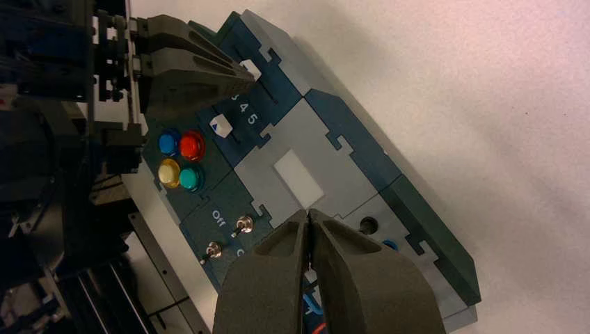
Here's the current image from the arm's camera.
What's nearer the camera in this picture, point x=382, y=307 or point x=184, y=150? It looks like point x=382, y=307 is nearer.
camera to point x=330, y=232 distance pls About 10.8 centimeters from the camera.
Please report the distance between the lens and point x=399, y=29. The camera is 28.4 centimeters from point x=399, y=29.
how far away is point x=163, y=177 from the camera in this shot Point x=163, y=177 sits about 32.1 centimeters away.
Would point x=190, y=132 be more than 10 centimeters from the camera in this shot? yes
